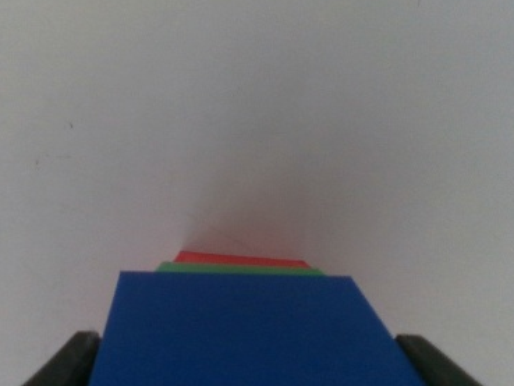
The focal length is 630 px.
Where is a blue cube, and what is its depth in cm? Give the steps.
Location: (254, 372)
Endpoints: (94, 367), (411, 367)
Span in the image = 411 - 94 = 317 px
Real span ≈ 5.0 cm
Distance from the camera = focal length × real span / span in the image = 630 × 5.0 / 317 = 9.9 cm
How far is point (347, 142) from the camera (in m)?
0.23
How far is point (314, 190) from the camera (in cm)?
23.5
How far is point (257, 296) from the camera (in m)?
0.13
